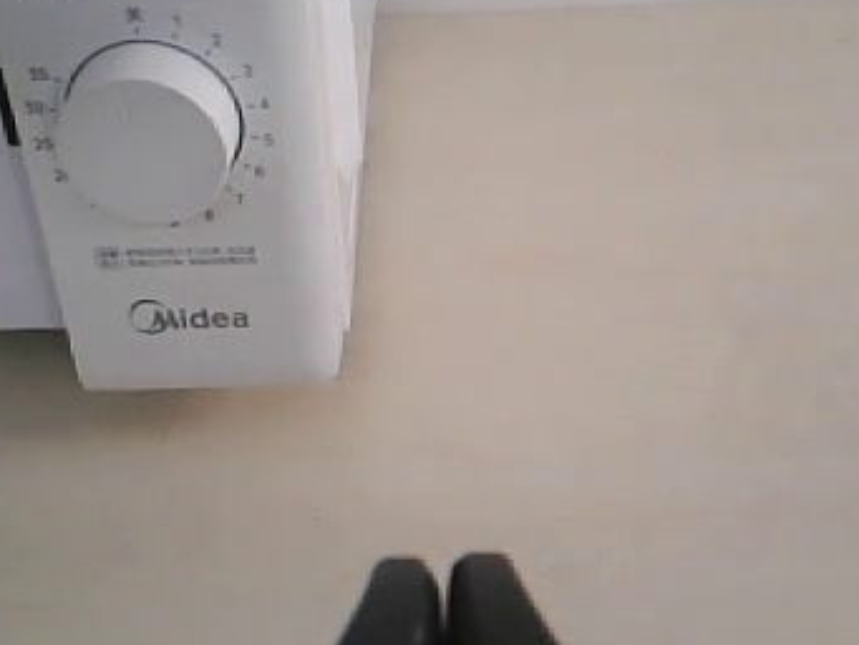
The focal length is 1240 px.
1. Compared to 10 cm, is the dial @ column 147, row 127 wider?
No.
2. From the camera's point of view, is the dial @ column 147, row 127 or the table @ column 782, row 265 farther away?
table
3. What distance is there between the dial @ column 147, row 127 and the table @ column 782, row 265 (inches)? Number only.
10.0
